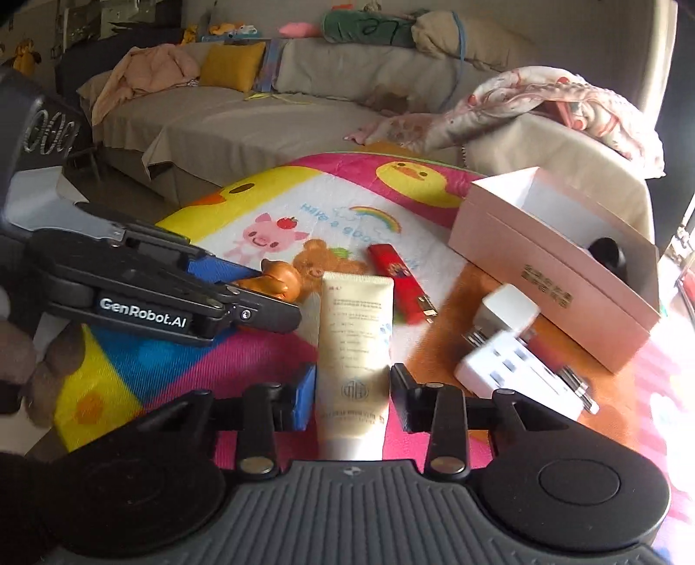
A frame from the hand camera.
Q: Distance of the point at column 224, row 61 from camera < 200 cm? Answer yes or no.
A: yes
Q: Please tell me the depth of the point at column 548, row 348 as seen from the camera. Round it.
A: 22 cm
Q: Estimate how far from the lens the point at column 111, row 146 is. Round it.
A: 120 cm
Q: How far away does the point at column 448, row 212 sit from the point where this was shot? Round it.
A: 36 cm
Q: From the camera, how far is the point at column 303, row 144? Round it.
A: 72 cm
Q: What's the distance from my viewpoint to the point at column 199, row 236? Round it.
A: 26 cm
